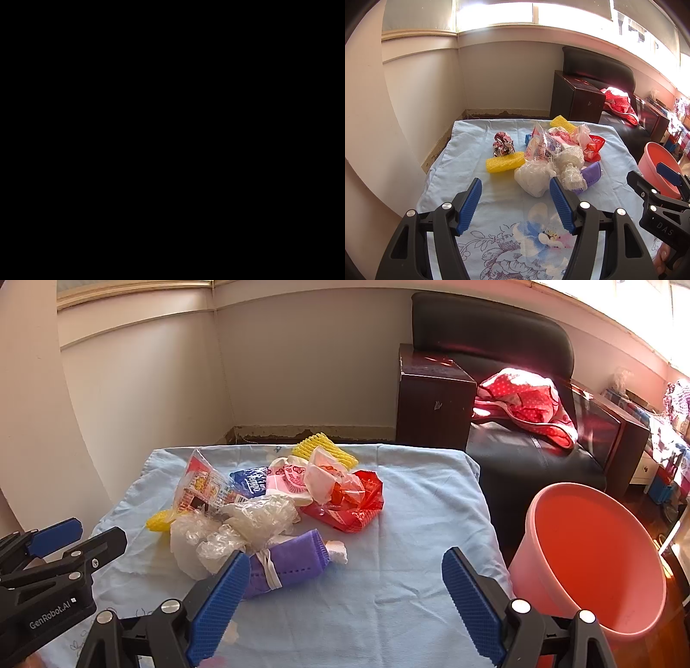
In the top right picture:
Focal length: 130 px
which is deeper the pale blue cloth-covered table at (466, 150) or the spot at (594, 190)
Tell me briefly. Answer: The pale blue cloth-covered table at (466, 150) is further.
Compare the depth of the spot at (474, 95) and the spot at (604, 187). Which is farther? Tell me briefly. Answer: That's the spot at (474, 95).
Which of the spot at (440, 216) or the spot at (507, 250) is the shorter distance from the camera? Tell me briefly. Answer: The spot at (440, 216) is closer to the camera.
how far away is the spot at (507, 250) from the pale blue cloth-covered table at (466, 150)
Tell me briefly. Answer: approx 0.236 m
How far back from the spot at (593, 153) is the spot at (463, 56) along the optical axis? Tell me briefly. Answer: 0.759 m more distance.
